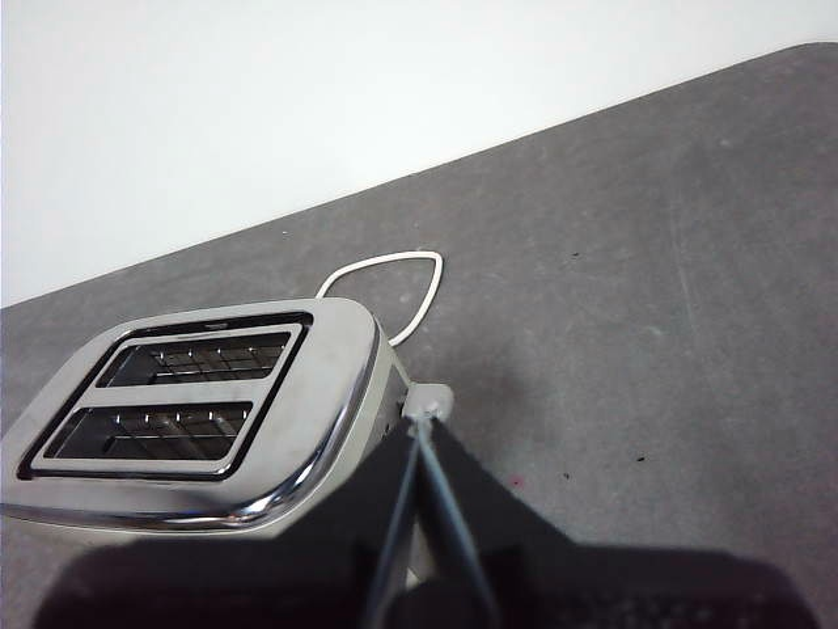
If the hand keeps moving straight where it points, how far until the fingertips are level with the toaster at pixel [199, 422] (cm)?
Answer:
18.3 centimeters.
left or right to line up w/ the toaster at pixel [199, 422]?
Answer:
Left.
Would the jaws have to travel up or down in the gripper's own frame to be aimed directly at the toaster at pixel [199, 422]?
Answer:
Down.
